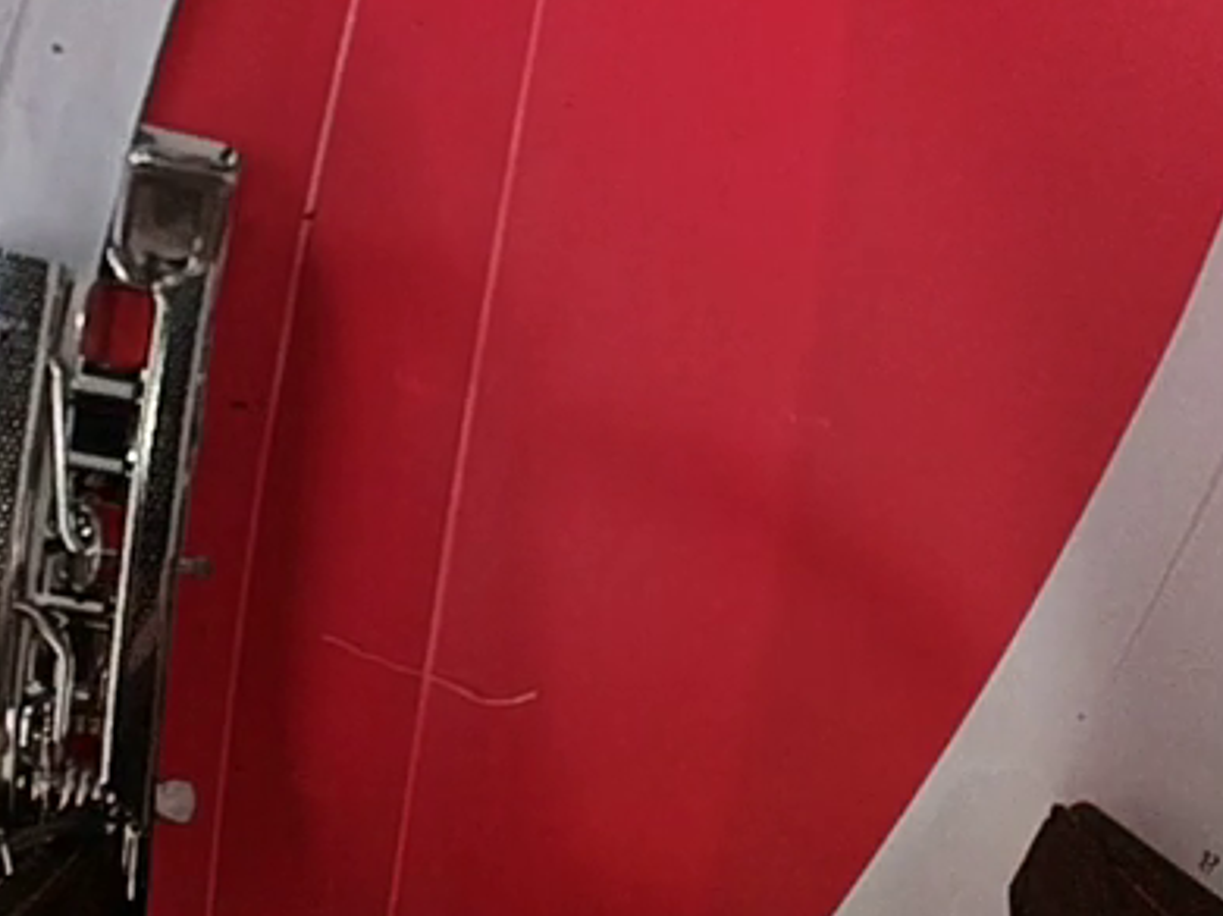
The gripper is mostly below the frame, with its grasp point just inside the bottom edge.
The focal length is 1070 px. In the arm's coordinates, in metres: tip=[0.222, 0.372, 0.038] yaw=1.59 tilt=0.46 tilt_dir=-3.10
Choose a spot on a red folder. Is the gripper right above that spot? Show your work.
Red folder: pixel (738, 17)
Where the gripper would land: (583, 812)
Gap right in the picture ≈ 0.020 m
Gap up in the picture ≈ 0.090 m
Picture right, in the arm's axes = (cos(yaw), sin(yaw)) = (cos(1.59), sin(1.59)) = (-0.019, 1.000)
Picture up, in the arm's axes = (-sin(yaw), cos(yaw)) = (-1.000, -0.019)
Move = gap right × picture right + gap up × picture up = 0.020 × (-0.019, 1.000) + 0.090 × (-1.000, -0.019) = (-0.090, 0.018) m
Target = tip + move = (0.222, 0.372) + (-0.090, 0.018) = (0.132, 0.390) m
Length of the move = √((-0.090)² + 0.018²) = 0.092 m
Lined up (within 0.02 m)? 0.092 ≥ 0.02, so no
